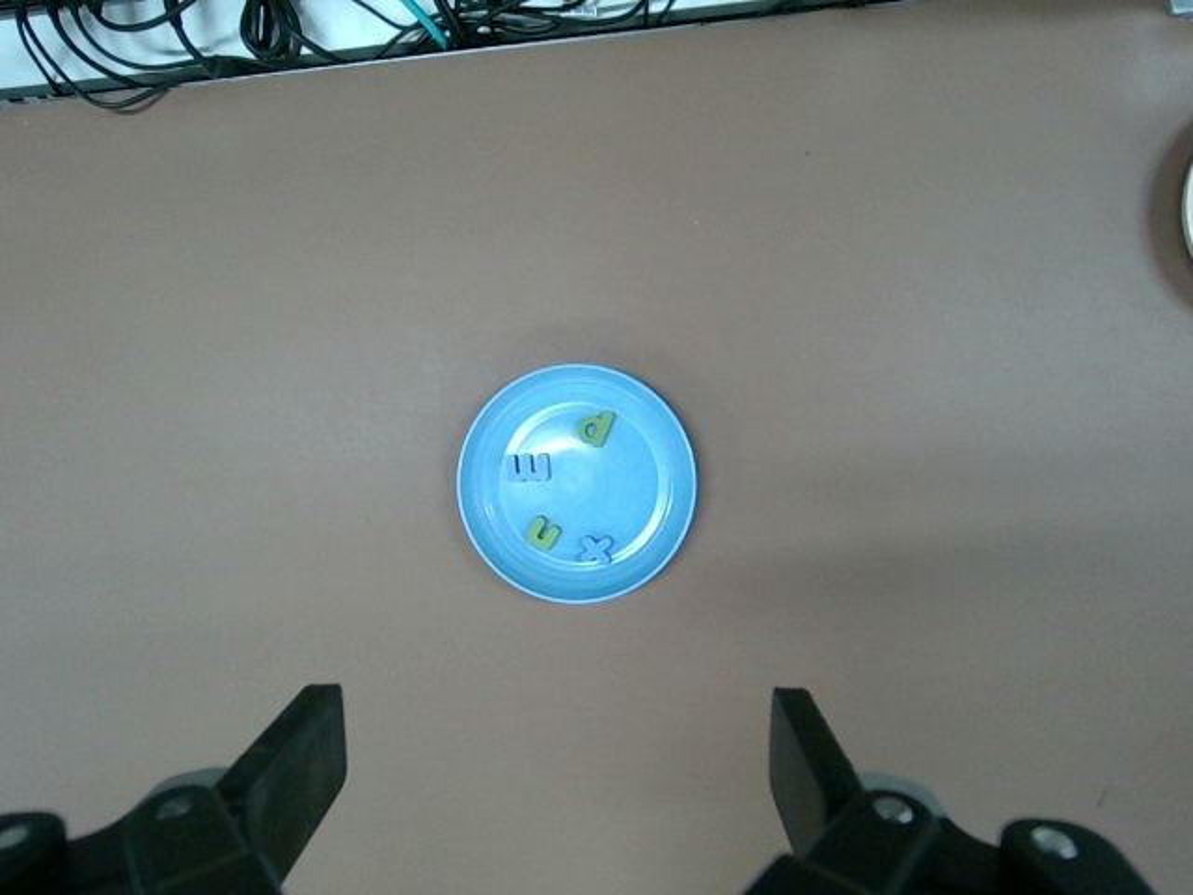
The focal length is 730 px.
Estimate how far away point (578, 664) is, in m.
0.63
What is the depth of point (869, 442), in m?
0.61
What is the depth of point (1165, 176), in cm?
59.7
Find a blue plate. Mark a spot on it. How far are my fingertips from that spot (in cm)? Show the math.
Where the fingertips would meet: at (557, 728), depth ~ 16.4 cm
Blue plate: at (578, 465), depth ~ 62.2 cm
Ahead = object depth - fingertip depth = 62.2 - 16.4 = 45.8 cm
Right of the fingertips ~ -1.0 cm
Down from the fingertips ~ -5.4 cm
Total distance = sqrt(ahead**2 + right**2 + down**2) = sqrt(45.8**2 + (-1.0)**2 + (-5.4)**2) = 46.1 cm
